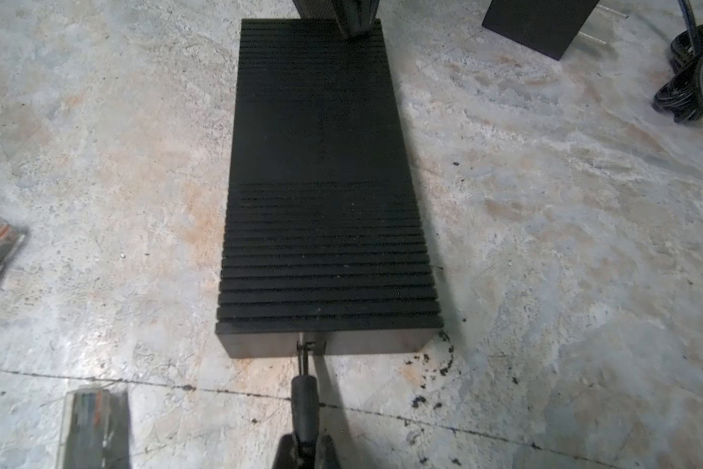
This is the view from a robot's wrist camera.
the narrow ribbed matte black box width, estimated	6 centimeters
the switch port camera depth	11 centimeters
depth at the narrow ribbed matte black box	12 centimeters
